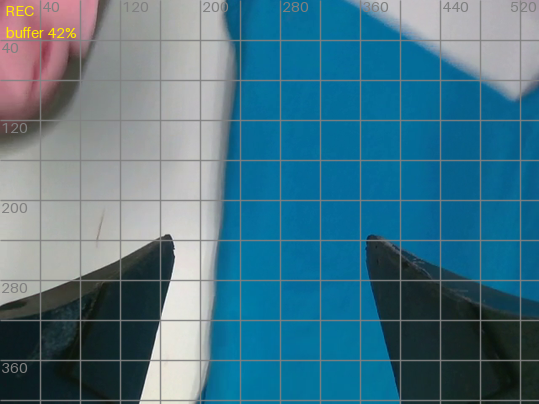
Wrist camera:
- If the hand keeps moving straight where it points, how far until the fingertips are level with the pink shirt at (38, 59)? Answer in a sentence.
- For the fingertips to be even with the pink shirt at (38, 59), the arm must advance 9.0 centimetres.
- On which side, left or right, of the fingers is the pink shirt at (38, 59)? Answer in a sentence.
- In this image, the pink shirt at (38, 59) sits on the gripper's left.
